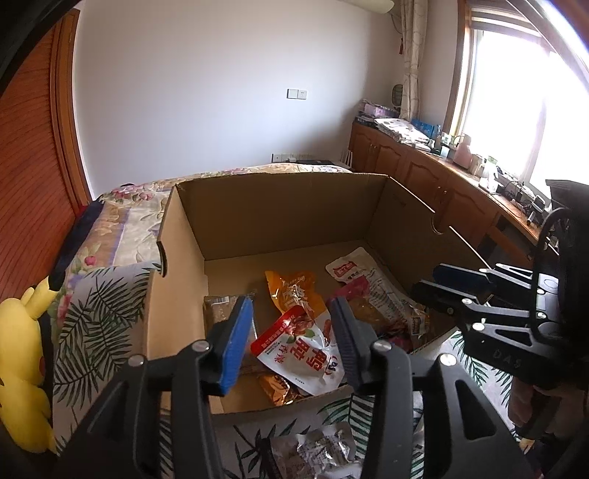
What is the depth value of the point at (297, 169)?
122.9 centimetres.
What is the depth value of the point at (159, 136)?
145.2 centimetres.
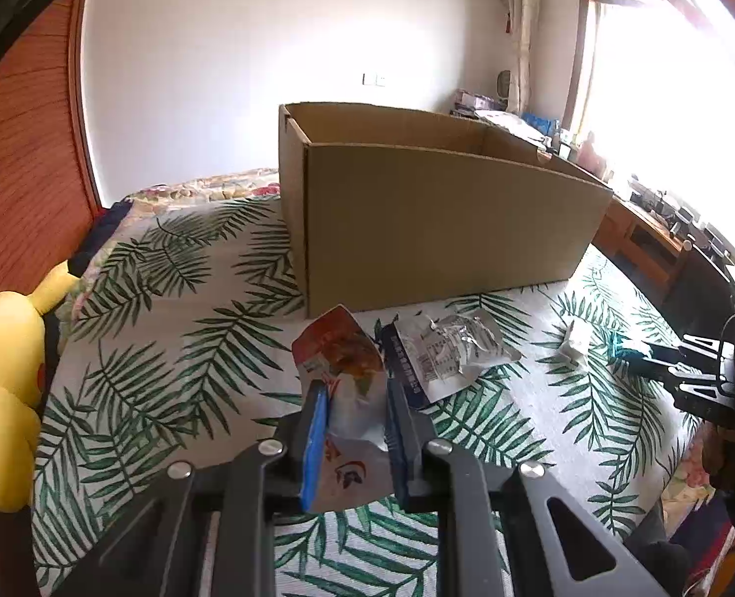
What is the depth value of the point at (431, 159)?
15.3 centimetres.
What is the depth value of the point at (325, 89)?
160.4 centimetres.
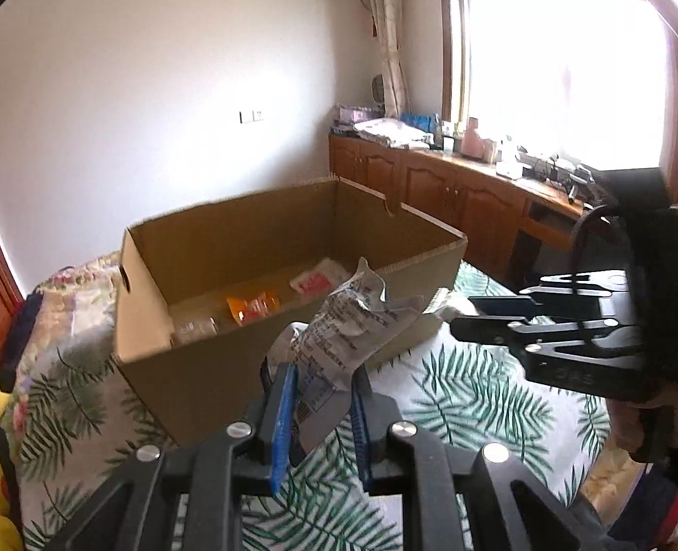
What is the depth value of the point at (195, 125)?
160.5 centimetres.
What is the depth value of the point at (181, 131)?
156.7 centimetres.
